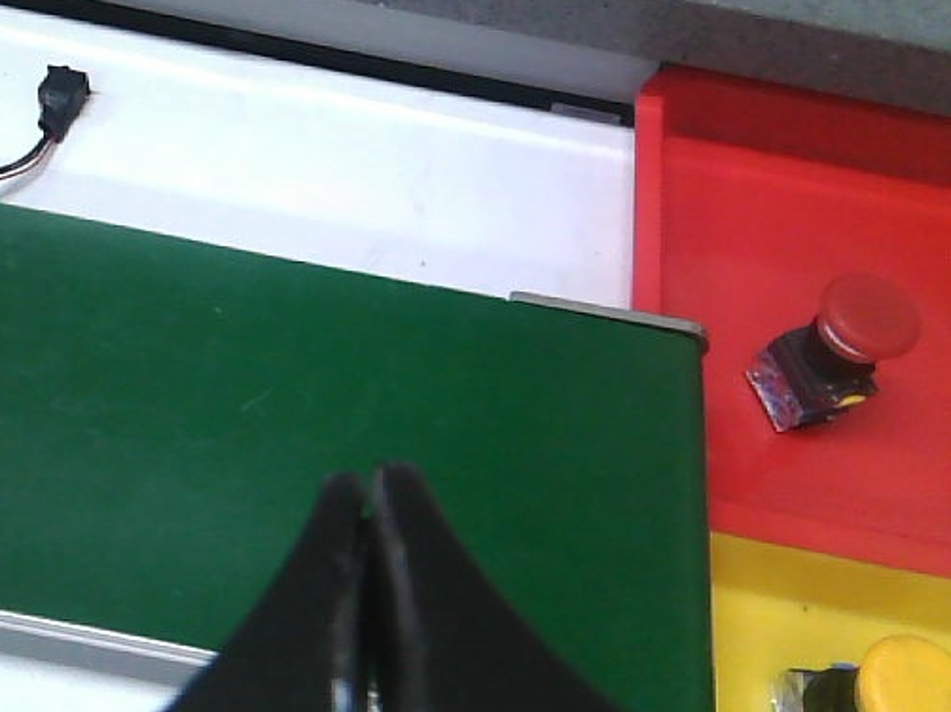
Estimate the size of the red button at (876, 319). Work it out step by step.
True size ≈ 3.8 cm
Opposite edges: (819, 319), (919, 319)
Apparent size = 919 - 819 = 100 px
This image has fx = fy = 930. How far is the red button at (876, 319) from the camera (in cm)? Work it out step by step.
Distance from the camera = focal length · true size / apparent size = 930 · 3.8 / 100 = 35.3 cm
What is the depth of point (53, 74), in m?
0.48
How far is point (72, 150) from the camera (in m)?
0.47
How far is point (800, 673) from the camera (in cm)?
34.6
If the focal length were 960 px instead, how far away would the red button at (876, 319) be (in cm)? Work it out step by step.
Distance from the camera = focal length · true size / apparent size = 960 · 3.8 / 100 = 36.5 cm
